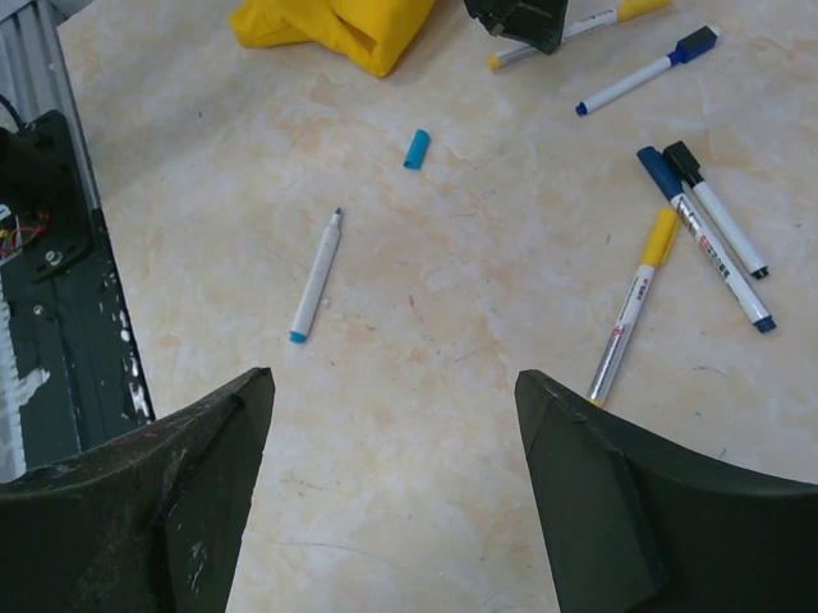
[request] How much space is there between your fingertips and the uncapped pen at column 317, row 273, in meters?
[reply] 0.246
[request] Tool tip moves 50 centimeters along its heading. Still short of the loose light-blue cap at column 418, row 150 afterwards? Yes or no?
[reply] no
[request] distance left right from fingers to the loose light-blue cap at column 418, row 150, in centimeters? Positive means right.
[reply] +1.2
